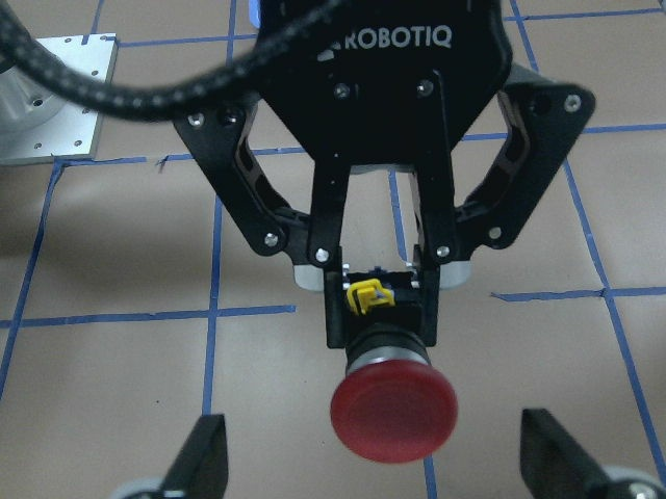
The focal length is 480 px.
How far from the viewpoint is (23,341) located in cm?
58.8

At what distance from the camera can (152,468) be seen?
1.703 ft

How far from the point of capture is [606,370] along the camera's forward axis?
1.779 feet

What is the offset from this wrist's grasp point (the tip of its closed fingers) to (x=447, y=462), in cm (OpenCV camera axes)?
(10.7, 16.6, 34.9)

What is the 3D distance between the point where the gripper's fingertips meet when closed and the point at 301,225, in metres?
0.074

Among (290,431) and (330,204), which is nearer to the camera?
(330,204)

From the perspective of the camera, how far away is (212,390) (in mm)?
553

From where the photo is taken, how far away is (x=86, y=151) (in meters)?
0.698

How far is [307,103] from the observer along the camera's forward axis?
0.507 feet

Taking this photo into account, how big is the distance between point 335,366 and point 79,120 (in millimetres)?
532

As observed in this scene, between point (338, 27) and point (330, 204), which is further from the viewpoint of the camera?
point (330, 204)

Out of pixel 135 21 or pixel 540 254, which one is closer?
pixel 540 254

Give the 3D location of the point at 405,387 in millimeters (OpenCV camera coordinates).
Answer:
(21, 40, 142)

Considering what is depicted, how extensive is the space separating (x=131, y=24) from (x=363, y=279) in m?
0.844

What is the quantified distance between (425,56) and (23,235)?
680 mm

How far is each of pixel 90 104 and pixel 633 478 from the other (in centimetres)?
14.6

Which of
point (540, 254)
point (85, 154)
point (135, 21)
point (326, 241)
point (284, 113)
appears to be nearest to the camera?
point (284, 113)

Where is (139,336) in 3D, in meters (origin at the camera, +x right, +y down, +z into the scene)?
(-0.236, 0.105, 0.585)

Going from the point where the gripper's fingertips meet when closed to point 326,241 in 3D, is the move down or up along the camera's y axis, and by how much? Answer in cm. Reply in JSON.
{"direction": "up", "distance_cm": 6.0}

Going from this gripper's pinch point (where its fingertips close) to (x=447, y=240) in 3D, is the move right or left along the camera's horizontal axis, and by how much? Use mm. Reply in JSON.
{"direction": "right", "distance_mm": 29}

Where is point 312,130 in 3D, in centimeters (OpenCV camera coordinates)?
(-0.7, -3.9, 15.8)

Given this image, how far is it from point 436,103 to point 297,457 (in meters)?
0.459

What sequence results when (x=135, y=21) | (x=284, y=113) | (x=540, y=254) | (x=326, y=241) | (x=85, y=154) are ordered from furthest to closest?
(x=135, y=21)
(x=85, y=154)
(x=540, y=254)
(x=326, y=241)
(x=284, y=113)

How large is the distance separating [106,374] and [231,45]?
547mm

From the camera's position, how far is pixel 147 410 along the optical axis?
54.6cm

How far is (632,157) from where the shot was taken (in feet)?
2.185

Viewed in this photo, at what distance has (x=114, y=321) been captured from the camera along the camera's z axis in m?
0.595
